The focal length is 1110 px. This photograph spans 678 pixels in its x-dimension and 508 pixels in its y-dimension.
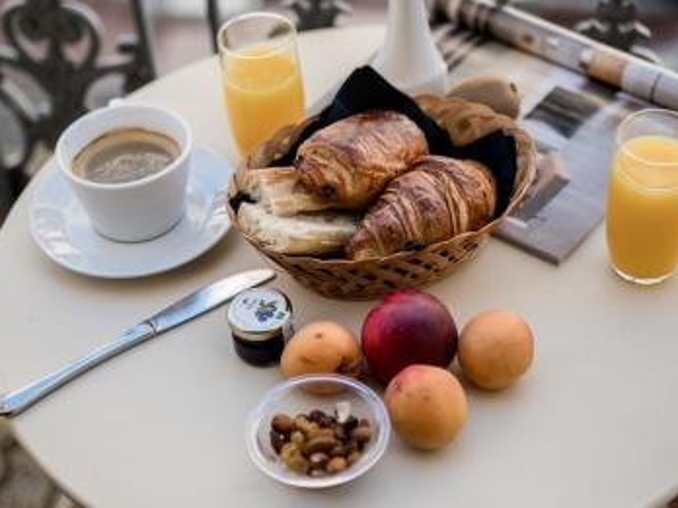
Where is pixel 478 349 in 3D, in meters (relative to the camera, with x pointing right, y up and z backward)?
(0.14, -0.09, -1.09)

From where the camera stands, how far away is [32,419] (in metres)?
1.15

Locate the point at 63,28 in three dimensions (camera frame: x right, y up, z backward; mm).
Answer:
(-468, 385, -1908)

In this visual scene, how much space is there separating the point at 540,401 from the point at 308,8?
93 cm

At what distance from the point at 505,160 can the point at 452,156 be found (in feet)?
0.24

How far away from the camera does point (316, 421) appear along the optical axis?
1078 millimetres

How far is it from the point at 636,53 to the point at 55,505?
4.04ft

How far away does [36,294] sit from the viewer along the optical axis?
128cm

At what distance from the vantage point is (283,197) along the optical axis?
3.90 ft

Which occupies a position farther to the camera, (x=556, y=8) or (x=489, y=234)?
(x=556, y=8)

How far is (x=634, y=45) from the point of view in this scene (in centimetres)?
172

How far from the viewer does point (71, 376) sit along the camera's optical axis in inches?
46.4

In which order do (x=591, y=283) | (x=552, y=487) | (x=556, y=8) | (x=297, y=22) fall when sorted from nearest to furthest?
(x=552, y=487) < (x=591, y=283) < (x=297, y=22) < (x=556, y=8)

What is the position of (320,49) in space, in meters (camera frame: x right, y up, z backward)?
(-0.03, 0.29, -1.59)

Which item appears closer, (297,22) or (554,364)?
(554,364)

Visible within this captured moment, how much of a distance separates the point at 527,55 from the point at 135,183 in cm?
61

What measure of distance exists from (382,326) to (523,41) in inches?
23.8

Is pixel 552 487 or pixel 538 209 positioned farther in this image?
pixel 538 209

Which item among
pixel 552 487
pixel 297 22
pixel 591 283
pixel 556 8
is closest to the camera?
pixel 552 487

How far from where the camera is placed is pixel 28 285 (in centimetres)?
129

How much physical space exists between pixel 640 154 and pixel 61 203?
70 cm

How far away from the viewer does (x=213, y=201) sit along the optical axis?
135 centimetres

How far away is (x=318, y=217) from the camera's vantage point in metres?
1.19
